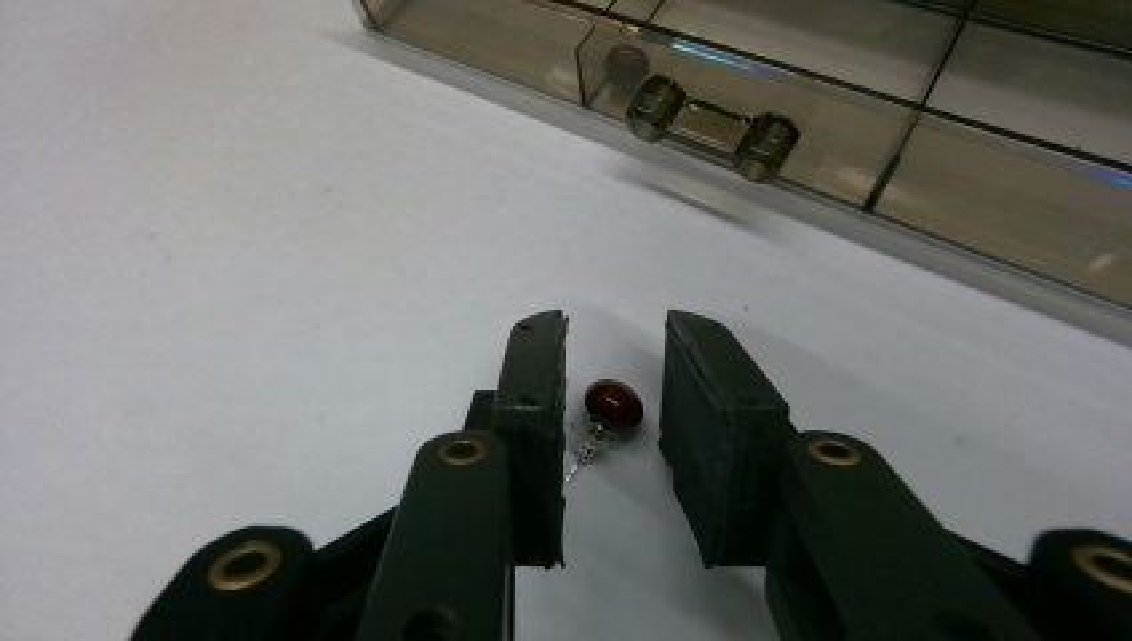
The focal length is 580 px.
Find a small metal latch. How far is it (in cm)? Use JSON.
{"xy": [743, 140], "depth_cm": 11.6}
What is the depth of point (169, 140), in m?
0.163
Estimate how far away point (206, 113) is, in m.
0.166
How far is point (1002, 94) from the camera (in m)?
0.133
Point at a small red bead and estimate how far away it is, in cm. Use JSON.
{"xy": [615, 407], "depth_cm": 10.3}
